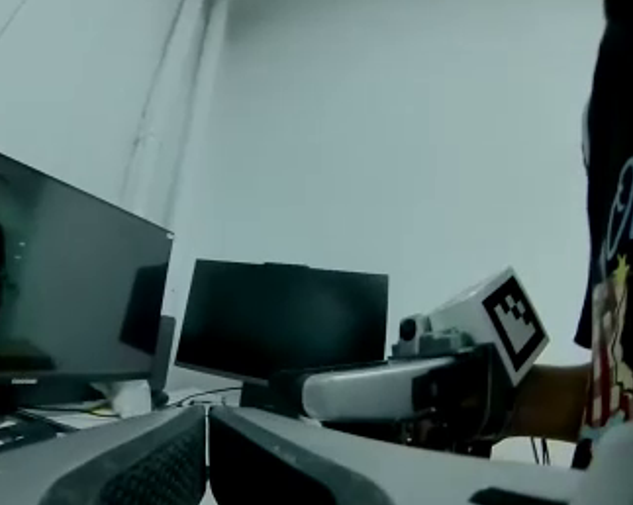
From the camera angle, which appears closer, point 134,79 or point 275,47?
point 134,79

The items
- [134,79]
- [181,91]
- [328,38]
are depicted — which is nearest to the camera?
[134,79]

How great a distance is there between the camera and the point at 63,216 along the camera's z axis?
0.375 meters

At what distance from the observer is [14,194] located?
0.944 feet

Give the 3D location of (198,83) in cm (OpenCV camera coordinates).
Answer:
(-45.6, -75.3, 112.5)

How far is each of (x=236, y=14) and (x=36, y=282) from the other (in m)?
1.989

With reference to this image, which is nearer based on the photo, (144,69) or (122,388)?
(122,388)

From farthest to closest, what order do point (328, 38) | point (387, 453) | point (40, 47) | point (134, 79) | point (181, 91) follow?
point (328, 38) → point (181, 91) → point (134, 79) → point (40, 47) → point (387, 453)

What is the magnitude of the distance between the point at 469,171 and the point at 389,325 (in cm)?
60.5

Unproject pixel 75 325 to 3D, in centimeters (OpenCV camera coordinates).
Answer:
(-41.2, 13.3, 39.1)

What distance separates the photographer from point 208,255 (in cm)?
105.0

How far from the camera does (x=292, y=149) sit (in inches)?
46.23

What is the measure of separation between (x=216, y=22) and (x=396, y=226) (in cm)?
134.2

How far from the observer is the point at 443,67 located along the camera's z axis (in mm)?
1203

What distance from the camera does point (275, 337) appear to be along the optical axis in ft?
2.460

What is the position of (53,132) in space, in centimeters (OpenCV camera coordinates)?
(-62.9, -33.2, 52.0)

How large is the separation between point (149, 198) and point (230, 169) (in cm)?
39.9

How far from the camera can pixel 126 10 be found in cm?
73.6

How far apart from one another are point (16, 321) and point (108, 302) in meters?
0.189

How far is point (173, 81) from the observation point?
2.963 feet

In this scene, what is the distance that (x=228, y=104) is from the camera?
50.29 inches

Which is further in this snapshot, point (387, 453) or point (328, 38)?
point (328, 38)

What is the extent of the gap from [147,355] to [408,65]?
1462mm
